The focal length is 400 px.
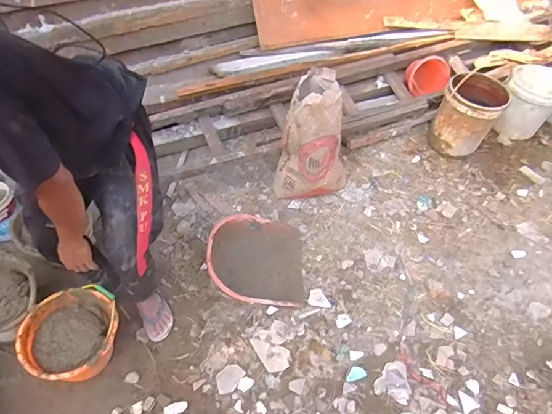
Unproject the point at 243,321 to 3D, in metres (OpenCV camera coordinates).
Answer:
(-0.125, 0.444, 1.551)

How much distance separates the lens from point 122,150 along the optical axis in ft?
3.364

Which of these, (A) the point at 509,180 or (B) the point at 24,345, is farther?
(A) the point at 509,180

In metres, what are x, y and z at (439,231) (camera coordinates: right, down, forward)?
(0.760, 0.116, 1.868)

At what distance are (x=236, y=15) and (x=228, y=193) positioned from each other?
98.2 centimetres

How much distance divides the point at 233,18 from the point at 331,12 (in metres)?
0.569

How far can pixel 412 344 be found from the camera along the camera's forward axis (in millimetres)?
1536

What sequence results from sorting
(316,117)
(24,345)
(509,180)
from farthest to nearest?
1. (509,180)
2. (316,117)
3. (24,345)

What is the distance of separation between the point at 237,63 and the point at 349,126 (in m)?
0.681

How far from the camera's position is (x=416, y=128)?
2.335 metres

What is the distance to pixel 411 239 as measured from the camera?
6.043 ft

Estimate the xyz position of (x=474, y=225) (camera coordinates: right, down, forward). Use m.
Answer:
(0.941, 0.086, 1.903)

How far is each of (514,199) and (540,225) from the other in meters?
0.178

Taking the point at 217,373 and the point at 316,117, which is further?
the point at 316,117

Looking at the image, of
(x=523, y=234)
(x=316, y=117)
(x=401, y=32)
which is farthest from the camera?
(x=401, y=32)

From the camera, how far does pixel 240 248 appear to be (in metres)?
1.750

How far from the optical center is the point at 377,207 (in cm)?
195.6

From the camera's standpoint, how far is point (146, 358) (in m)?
1.455

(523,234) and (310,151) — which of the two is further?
(523,234)

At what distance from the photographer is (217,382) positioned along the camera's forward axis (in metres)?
1.411

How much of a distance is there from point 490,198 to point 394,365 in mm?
1042

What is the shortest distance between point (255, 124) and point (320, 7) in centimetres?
77.8

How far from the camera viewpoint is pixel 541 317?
1590mm
